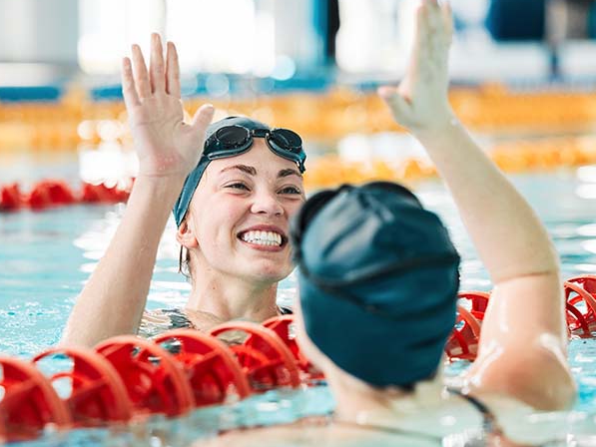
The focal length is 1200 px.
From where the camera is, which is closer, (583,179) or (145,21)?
(583,179)

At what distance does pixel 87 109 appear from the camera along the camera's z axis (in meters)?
15.3

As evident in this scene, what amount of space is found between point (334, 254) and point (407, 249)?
0.39ft

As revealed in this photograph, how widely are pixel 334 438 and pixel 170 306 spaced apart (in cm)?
296

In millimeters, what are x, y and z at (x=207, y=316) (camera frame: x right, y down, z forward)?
(-268, 275, 3552)

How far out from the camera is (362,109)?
57.2 feet

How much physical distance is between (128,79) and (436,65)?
41.4 inches

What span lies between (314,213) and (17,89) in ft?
46.5

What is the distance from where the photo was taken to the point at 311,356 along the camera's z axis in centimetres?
208

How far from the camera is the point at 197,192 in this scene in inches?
140

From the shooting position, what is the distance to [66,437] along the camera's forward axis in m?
2.47

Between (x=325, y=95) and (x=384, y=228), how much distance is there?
682 inches

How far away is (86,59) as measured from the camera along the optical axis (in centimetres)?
2925

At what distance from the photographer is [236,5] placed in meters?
29.6

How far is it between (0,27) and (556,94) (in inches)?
350

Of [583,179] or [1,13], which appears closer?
[583,179]

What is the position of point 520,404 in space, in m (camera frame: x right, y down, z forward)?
(0.43, 0.35, 2.29)

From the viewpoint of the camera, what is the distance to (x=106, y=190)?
28.6 ft

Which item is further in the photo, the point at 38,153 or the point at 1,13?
the point at 1,13

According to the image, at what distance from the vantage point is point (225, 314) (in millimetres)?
3533

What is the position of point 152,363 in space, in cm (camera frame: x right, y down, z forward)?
(-36, 35, 302)

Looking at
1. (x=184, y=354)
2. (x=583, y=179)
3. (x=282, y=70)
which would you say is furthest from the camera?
(x=282, y=70)

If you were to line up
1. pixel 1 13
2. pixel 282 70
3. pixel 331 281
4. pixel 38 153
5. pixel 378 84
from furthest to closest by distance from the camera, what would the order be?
pixel 282 70, pixel 378 84, pixel 1 13, pixel 38 153, pixel 331 281
